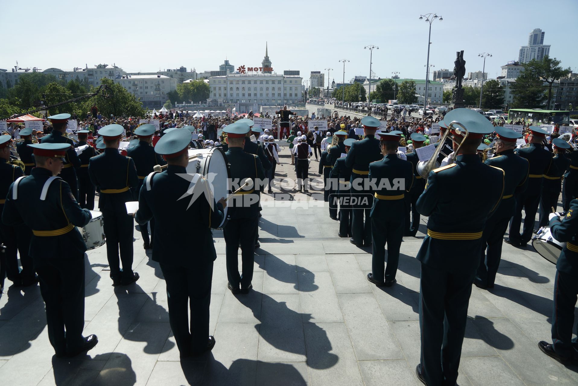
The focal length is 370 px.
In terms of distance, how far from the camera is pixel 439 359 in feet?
11.2

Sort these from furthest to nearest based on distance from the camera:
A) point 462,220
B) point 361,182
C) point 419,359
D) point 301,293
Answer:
point 361,182, point 301,293, point 419,359, point 462,220

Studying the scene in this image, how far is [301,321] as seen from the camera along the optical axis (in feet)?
14.9

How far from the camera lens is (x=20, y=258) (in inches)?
217

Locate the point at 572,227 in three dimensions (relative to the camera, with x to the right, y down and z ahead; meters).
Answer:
(2.69, 0.33, 3.53)

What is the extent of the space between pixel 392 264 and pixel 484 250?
1.51m

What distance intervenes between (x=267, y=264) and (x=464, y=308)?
3444 millimetres

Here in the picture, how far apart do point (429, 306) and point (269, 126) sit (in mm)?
17025

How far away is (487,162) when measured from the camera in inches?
225

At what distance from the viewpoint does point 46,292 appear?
375 centimetres

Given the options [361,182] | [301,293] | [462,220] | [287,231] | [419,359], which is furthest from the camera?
[287,231]

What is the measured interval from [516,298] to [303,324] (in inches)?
119

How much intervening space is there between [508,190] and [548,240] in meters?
1.48

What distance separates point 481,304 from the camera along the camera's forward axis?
4.97 metres

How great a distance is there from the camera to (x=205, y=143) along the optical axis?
509 inches

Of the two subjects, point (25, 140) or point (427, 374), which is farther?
point (25, 140)

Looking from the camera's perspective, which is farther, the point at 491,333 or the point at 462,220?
the point at 491,333

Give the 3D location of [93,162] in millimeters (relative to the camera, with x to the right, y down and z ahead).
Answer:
(-2799, -437, 5312)

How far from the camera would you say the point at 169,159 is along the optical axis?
3.39 metres

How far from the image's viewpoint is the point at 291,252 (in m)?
6.73

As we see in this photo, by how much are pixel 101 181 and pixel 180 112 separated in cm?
3840

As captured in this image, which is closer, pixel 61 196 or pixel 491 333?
pixel 61 196

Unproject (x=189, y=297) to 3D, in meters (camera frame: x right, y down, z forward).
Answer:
(-1.00, 1.05, 3.76)
